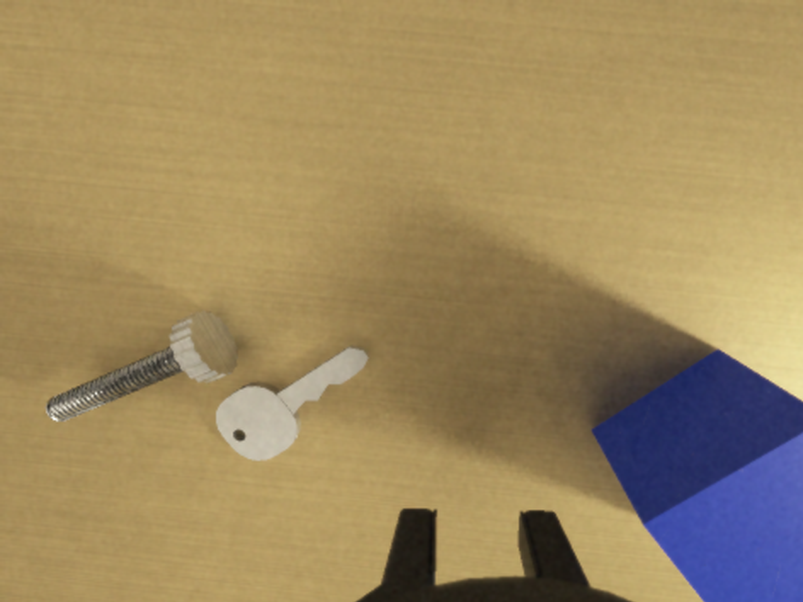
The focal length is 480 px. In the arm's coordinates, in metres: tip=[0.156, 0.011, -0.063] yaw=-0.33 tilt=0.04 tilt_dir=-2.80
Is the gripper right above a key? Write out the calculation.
Key: at (278, 407)
Going straight down, the gripper lands at: (474, 470)
Gap right in the picture ≈ -0.059 m
Gap up in the picture ≈ 0.022 m
Picture right, in the arm's axes = (cos(yaw), sin(yaw)) = (cos(-0.33), sin(-0.33)) = (0.946, -0.324)
Picture up, in the arm's axes = (-sin(yaw), cos(yaw)) = (0.324, 0.946)
Move = gap right × picture right + gap up × picture up = -0.059 × (0.946, -0.324) + 0.022 × (0.324, 0.946) = (-0.049, 0.040) m
Goal = tip + move = (0.156, 0.011) + (-0.049, 0.040) = (0.107, 0.051) m
Length of the move = √((-0.049)² + 0.040²) = 0.063 m
Lined up (within 0.02 m)? 0.063 ≥ 0.02, so no
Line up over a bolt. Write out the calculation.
Bolt: at (193, 349)
Going straight down, the gripper lands at: (474, 470)
Gap right in the picture ≈ -0.073 m
Gap up in the picture ≈ 0.045 m
Picture right, in the arm's axes = (cos(yaw), sin(yaw)) = (cos(-0.33), sin(-0.33)) = (0.946, -0.324)
Picture up, in the arm's axes = (-sin(yaw), cos(yaw)) = (0.324, 0.946)
Move = gap right × picture right + gap up × picture up = -0.073 × (0.946, -0.324) + 0.045 × (0.324, 0.946) = (-0.054, 0.066) m
Goal = tip + move = (0.156, 0.011) + (-0.054, 0.066) = (0.102, 0.077) m
Length of the move = √((-0.054)² + 0.066²) = 0.085 m
Already lined up (within 0.02 m)? 0.085 ≥ 0.02, so no
